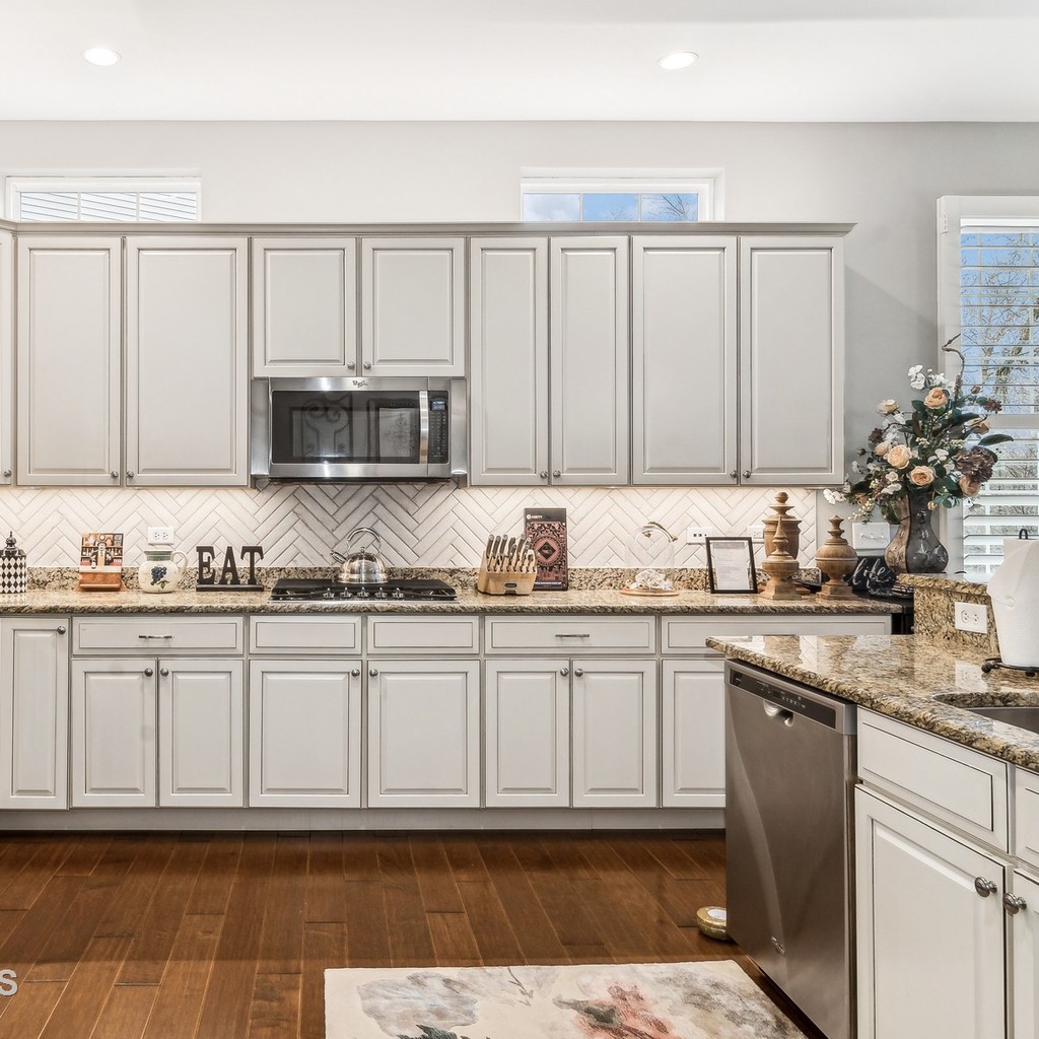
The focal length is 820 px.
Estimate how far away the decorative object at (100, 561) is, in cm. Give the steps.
Opposite edges: (100, 532), (100, 591)
Real span ≈ 26.1 cm
Span in pixels = 591 − 532 = 59 px
Depth = focal length × real span ÷ span in pixels = 820 × 26.1 ÷ 59 = 362.7 cm
